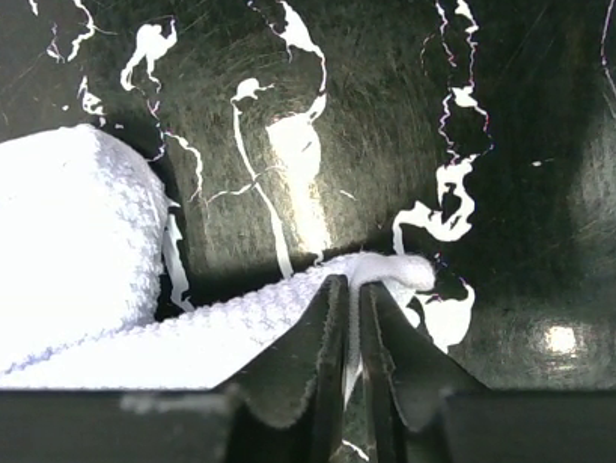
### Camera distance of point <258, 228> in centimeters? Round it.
about 17 cm

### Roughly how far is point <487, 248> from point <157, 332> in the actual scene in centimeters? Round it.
about 9 cm

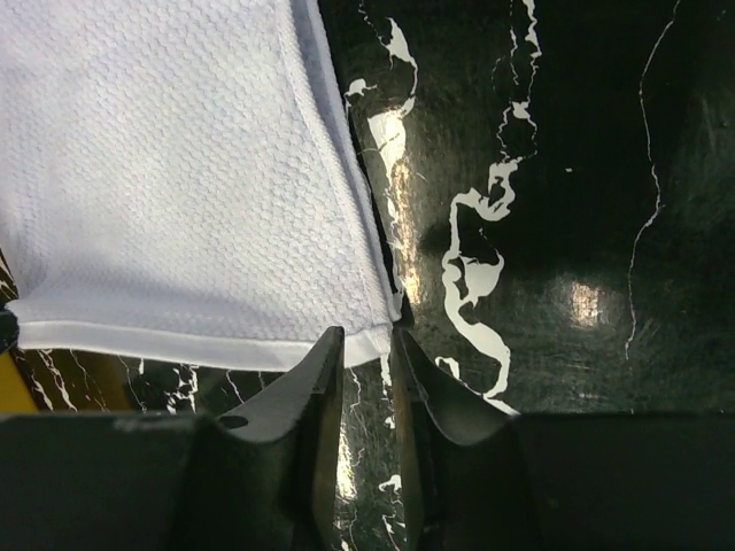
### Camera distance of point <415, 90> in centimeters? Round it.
about 15 cm

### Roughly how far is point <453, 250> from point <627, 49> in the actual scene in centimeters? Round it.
about 8 cm

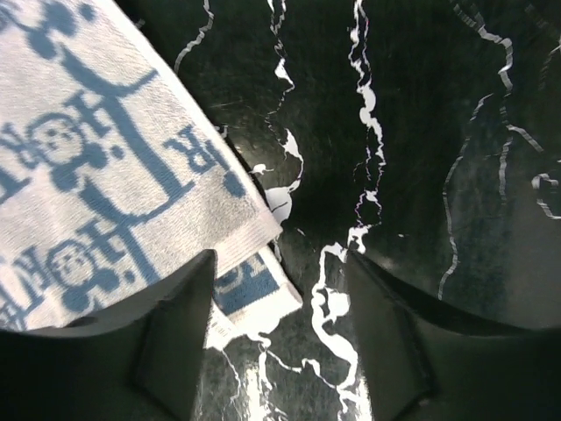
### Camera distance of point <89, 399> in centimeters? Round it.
about 6 cm

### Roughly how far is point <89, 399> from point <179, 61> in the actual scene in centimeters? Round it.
about 15 cm

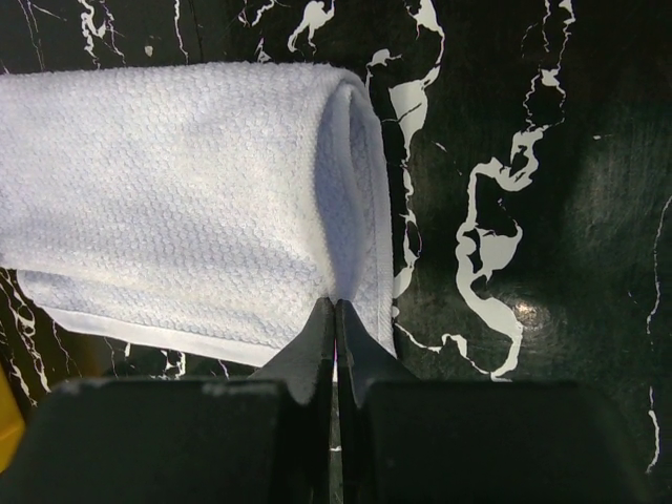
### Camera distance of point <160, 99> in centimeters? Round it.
about 17 cm

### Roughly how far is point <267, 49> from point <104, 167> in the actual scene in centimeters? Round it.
about 10 cm

